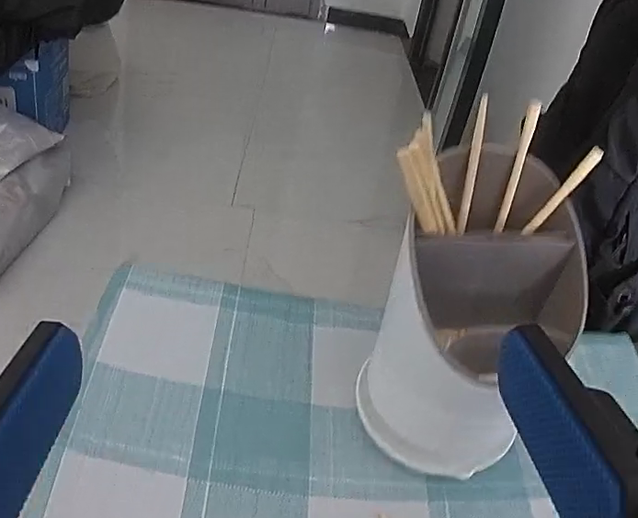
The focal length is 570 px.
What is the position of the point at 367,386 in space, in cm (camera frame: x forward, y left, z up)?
(36.2, -3.2, -8.3)

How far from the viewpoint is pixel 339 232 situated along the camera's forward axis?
1216 millimetres

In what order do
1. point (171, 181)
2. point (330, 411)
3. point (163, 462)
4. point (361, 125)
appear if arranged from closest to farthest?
point (163, 462) → point (330, 411) → point (171, 181) → point (361, 125)

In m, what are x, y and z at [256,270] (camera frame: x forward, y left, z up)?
(1.078, 0.119, -0.023)

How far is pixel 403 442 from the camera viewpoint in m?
0.335

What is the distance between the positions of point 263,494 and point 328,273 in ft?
2.643

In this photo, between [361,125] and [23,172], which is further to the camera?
[361,125]

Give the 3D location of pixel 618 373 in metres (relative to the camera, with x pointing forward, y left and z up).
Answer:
(0.434, -0.257, -0.105)

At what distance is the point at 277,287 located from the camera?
1.052 metres

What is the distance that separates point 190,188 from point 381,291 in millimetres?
480

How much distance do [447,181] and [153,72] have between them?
1.557m

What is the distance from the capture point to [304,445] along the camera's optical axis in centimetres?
34.8

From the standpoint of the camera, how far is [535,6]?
980 millimetres

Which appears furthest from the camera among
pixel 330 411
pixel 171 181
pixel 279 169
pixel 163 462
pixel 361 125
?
pixel 361 125

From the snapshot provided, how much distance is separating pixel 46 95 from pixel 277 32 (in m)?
1.239

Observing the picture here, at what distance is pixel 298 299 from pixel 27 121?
0.881 metres

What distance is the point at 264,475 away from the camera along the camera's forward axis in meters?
0.325

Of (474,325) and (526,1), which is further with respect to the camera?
(526,1)

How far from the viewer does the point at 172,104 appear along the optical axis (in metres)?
1.513

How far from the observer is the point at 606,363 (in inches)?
17.44

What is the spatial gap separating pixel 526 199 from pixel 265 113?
1.337m

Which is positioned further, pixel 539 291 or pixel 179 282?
pixel 179 282

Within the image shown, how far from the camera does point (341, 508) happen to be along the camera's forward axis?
0.317 m
